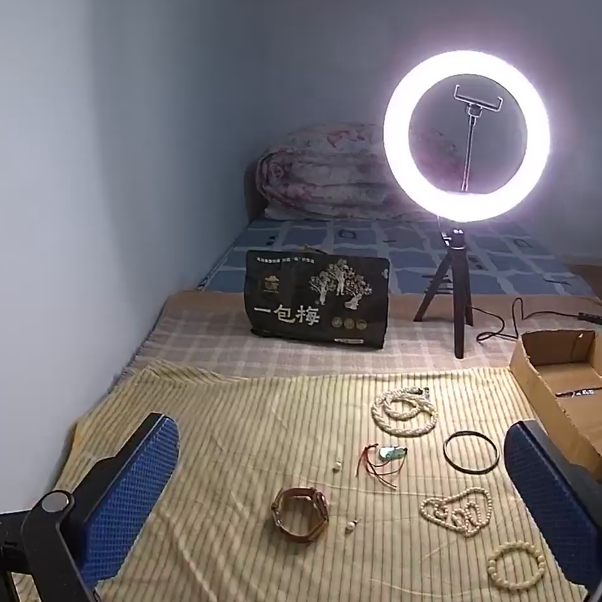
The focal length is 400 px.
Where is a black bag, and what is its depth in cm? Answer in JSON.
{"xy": [298, 294], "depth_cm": 63.9}
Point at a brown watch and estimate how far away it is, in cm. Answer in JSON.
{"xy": [316, 497], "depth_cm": 37.2}
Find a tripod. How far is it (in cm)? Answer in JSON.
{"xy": [455, 260], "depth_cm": 61.6}
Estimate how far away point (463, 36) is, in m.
1.43
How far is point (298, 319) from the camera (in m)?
0.65
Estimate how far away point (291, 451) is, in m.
0.45
